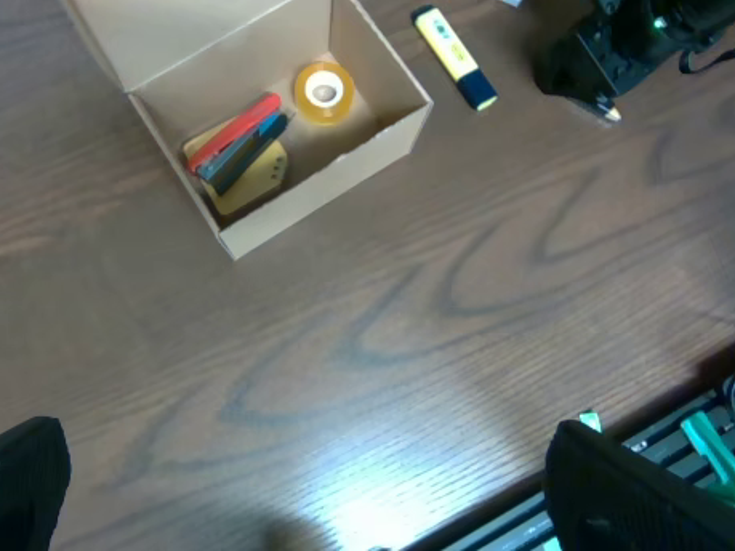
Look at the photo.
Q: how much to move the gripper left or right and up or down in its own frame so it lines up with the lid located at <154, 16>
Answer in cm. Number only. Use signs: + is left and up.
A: [11.8, 6.7]
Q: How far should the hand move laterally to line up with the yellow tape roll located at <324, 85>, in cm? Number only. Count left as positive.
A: -2.1
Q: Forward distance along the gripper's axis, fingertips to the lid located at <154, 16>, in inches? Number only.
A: 15.3
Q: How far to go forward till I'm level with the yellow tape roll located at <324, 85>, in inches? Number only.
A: 17.3
